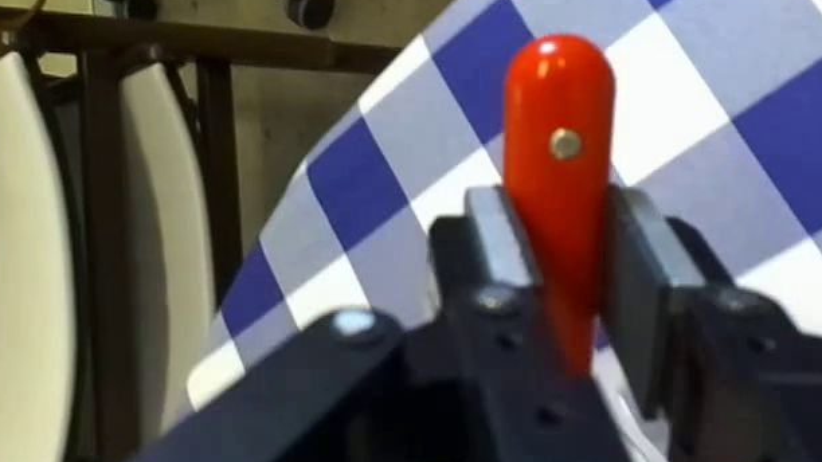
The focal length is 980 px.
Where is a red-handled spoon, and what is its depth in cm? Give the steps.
Position in the image: (560, 122)
Edges: (510, 200), (607, 205)
Apparent size = √((607 − 510)² + (205 − 200)²) = 97 px
Physical size ≈ 1.6 cm
Distance from the camera = focal length × physical size / apparent size = 980 × 1.6 / 97 = 16.2 cm
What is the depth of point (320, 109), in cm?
146.1
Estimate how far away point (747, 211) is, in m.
0.32
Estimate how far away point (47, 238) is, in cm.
79.8
